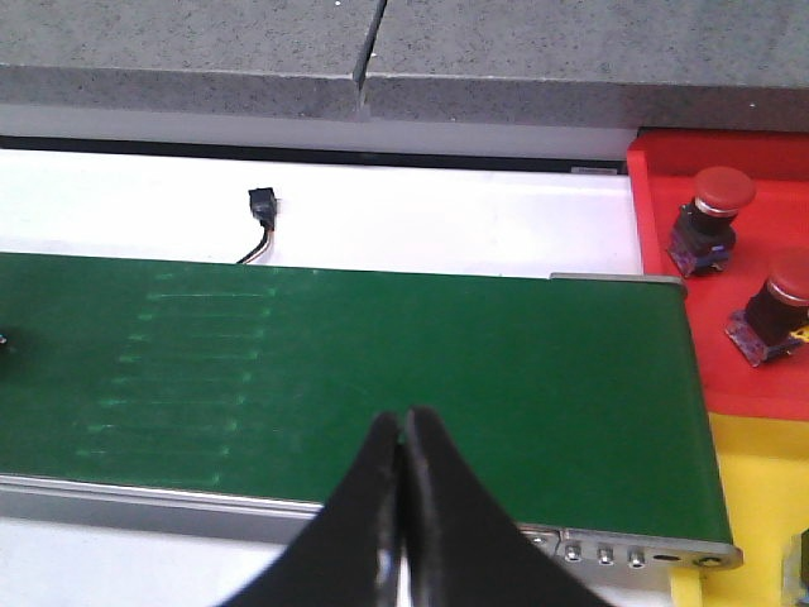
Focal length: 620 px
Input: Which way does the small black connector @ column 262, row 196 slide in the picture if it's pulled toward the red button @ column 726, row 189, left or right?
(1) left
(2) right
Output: (2)
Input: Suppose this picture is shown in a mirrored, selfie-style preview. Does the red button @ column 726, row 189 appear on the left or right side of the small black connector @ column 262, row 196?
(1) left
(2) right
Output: (1)
